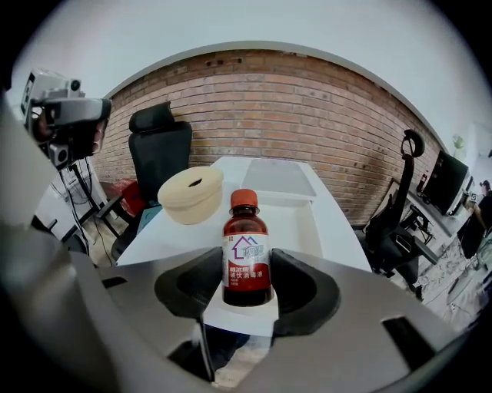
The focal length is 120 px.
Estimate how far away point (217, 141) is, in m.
0.772
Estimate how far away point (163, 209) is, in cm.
33.9
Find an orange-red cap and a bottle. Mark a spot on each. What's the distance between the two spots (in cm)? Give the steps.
Orange-red cap: at (243, 196), depth: about 11.2 cm
Bottle: at (247, 284), depth: about 7.7 cm
Difference in the image plane: about 6.8 cm
Depth difference = 11.2 - 7.7 = 3.5 cm
Distance = sqrt(difference in the image plane^2 + depth difference^2) = sqrt(6.8^2 + 3.5^2) = 7.6 cm
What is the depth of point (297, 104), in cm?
58.4
